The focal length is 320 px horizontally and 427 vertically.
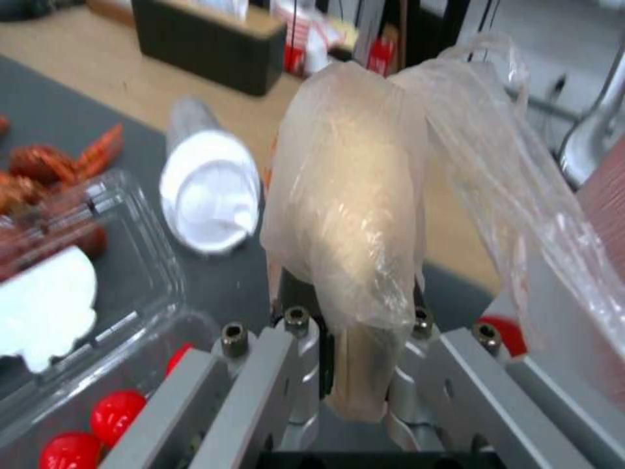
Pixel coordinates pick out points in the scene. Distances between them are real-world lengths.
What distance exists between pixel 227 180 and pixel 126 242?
4.08 inches

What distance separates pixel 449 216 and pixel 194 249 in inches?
12.92

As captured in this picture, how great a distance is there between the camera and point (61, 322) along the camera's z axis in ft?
0.72

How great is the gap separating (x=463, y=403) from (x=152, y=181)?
14.53 inches

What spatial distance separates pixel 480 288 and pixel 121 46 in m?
0.62

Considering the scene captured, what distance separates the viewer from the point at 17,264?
231 mm

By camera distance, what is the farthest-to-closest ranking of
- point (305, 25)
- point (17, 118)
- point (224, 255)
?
point (305, 25) → point (17, 118) → point (224, 255)

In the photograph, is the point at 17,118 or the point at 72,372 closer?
the point at 72,372

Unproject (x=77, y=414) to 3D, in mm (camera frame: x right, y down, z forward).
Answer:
(-155, 89, 207)

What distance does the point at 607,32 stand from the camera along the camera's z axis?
1.88 metres

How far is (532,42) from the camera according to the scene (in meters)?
2.04

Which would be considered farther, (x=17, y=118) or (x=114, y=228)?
(x=17, y=118)

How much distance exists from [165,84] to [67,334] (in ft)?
1.18

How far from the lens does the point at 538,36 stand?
2.01 m

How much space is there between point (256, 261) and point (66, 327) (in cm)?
15.7

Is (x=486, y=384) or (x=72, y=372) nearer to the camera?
(x=486, y=384)

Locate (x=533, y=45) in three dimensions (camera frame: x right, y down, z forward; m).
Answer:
(1.443, -0.928, 2.045)

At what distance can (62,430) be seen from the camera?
0.663ft

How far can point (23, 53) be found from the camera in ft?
1.54

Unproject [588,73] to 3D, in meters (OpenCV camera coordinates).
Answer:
(1.763, -0.777, 2.004)

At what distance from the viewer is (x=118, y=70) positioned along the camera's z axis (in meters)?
0.49

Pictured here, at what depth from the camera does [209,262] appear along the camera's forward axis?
0.990 ft

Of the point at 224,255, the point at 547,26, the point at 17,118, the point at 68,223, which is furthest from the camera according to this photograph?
the point at 547,26
